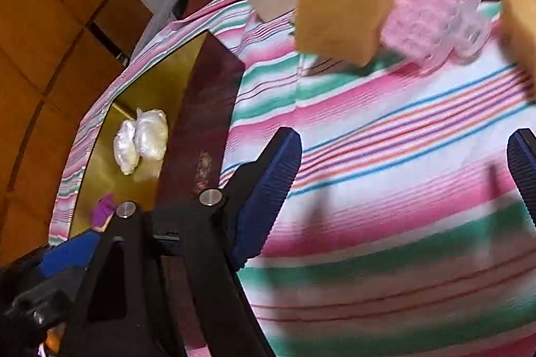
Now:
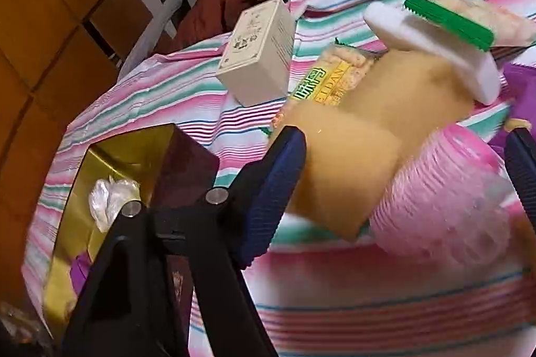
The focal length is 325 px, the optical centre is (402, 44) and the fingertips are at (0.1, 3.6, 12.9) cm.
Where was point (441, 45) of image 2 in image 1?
out of view
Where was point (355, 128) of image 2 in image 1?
out of view
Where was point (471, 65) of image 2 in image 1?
out of view
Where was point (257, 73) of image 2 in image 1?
out of view
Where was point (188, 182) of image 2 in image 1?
[215, 94]
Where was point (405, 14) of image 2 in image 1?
out of view
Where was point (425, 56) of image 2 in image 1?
out of view
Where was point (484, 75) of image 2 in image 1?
out of view
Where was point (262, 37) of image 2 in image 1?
out of view
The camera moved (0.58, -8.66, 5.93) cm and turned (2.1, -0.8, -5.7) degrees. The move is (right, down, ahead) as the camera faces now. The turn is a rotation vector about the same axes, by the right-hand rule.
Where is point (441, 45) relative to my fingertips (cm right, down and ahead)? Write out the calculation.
Same point in image 1: out of view, so can't triangulate
Depth ≈ 18.4 cm
Right of the camera = (x - centre x) × depth / focal length = (441 - 402) × 18.4 / 325 = 2.2 cm
Down from the camera = (y - centre y) × depth / focal length = (45 - 44) × 18.4 / 325 = 0.1 cm
From the fingertips = (right, down, depth) - fingertips = (2.2, 0.1, 18.4) - (0.1, 3.6, 12.9) = (2.1, -3.5, 5.5) cm
Between the fingers? no
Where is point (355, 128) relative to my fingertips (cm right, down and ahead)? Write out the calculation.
Same point in image 1: out of view, so can't triangulate
Depth ≈ 14.2 cm
Right of the camera = (x - centre x) × depth / focal length = (355 - 402) × 14.2 / 325 = -2.1 cm
Down from the camera = (y - centre y) × depth / focal length = (128 - 44) × 14.2 / 325 = 3.7 cm
From the fingertips = (right, down, depth) - fingertips = (-2.1, 3.7, 14.2) - (0.1, 3.6, 12.9) = (-2.2, 0.1, 1.3) cm
Between the fingers? maybe
